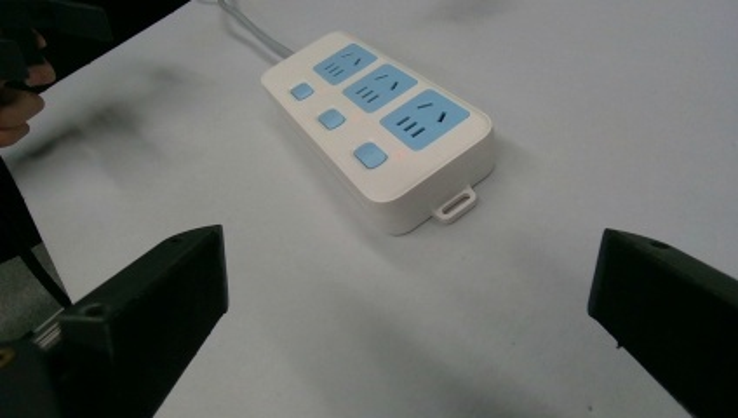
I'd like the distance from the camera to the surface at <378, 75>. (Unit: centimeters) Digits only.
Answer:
22.3
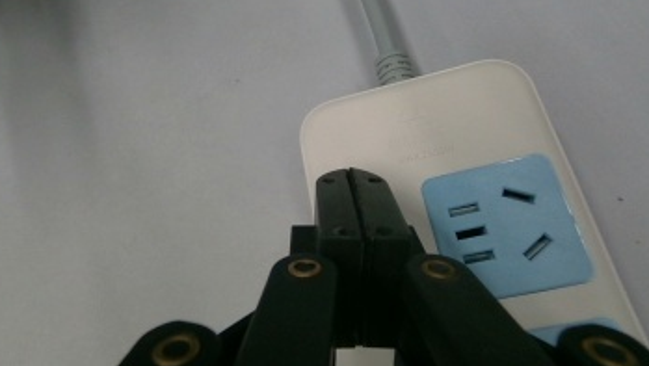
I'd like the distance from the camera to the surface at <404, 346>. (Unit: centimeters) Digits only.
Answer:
7.0
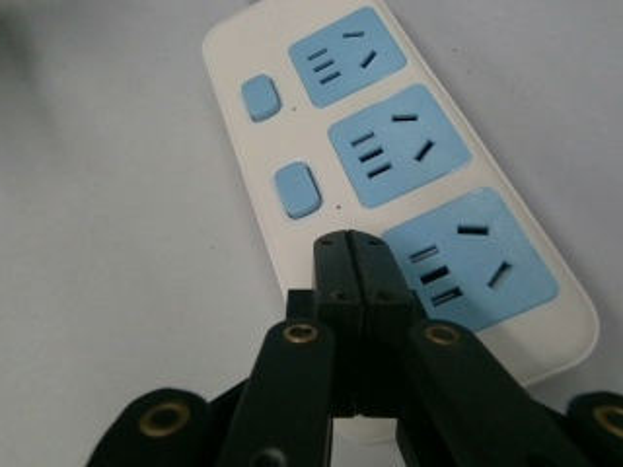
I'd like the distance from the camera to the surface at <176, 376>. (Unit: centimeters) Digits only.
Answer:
15.3
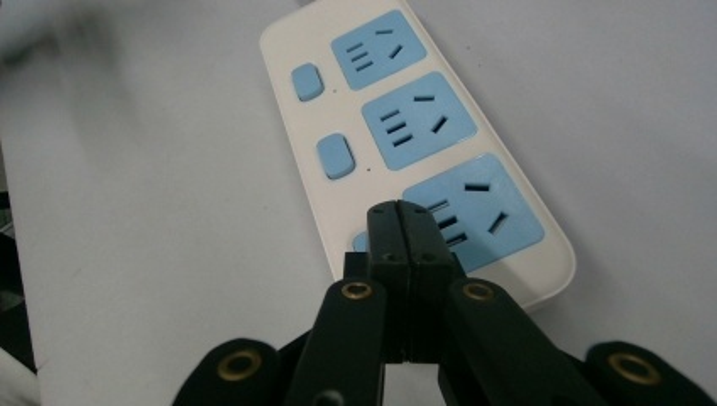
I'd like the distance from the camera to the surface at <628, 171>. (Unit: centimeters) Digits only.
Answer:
13.7
